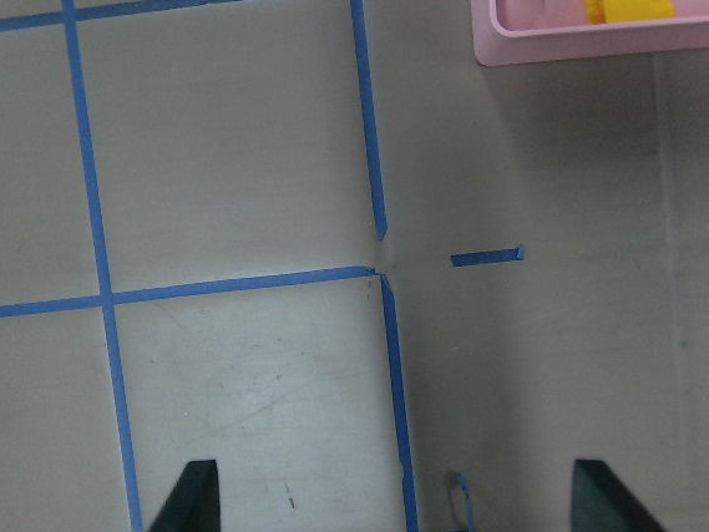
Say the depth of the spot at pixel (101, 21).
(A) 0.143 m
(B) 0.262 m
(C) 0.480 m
C
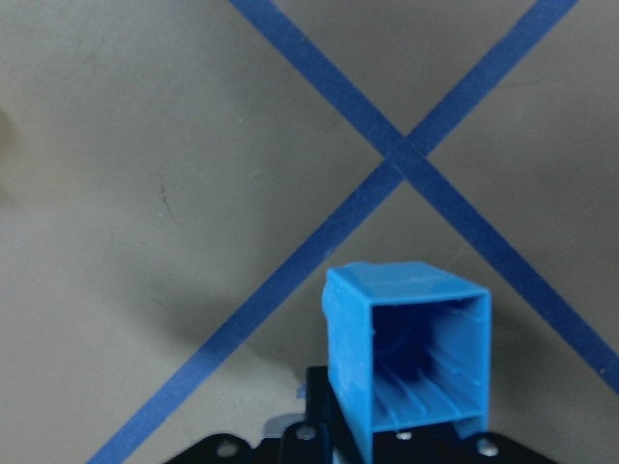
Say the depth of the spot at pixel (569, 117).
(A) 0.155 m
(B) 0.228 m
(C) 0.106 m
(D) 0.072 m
A
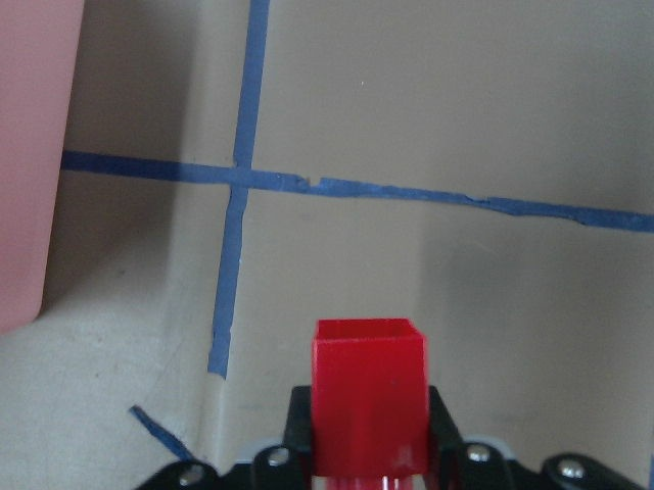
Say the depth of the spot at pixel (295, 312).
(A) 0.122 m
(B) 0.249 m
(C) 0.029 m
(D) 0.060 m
B
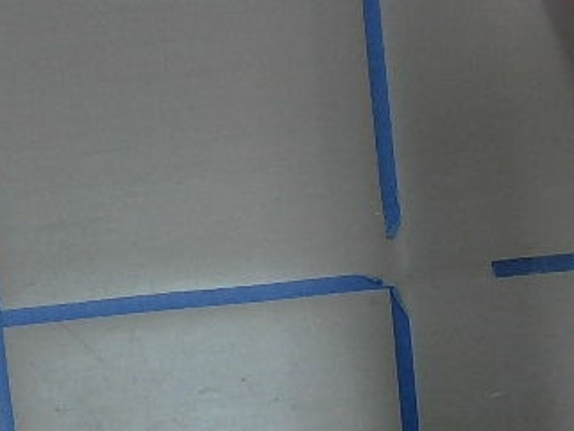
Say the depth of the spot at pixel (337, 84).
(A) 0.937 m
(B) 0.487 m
B
